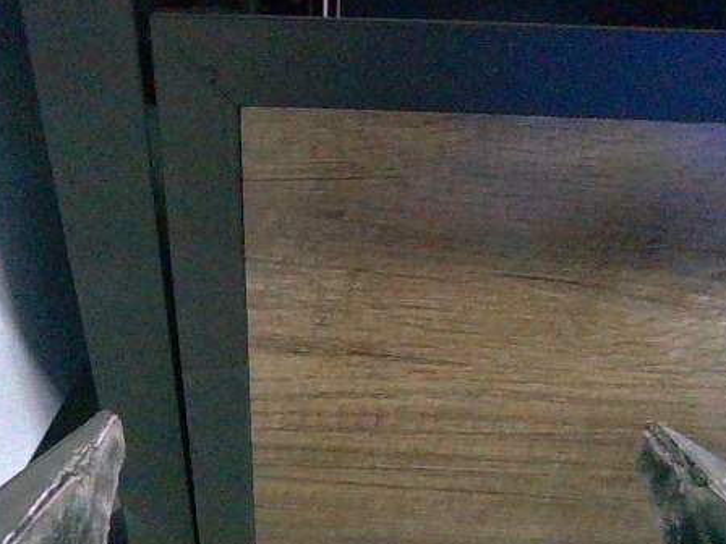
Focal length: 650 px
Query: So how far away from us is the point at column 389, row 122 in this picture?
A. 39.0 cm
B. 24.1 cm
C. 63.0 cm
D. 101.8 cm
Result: B
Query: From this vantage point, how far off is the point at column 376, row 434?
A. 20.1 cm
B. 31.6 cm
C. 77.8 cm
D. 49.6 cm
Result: B
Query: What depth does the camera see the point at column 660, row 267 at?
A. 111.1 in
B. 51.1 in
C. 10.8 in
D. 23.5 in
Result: C
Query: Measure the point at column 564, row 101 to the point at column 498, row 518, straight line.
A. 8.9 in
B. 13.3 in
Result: A
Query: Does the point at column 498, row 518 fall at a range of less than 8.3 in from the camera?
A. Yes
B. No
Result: B
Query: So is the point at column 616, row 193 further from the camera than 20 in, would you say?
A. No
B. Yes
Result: A
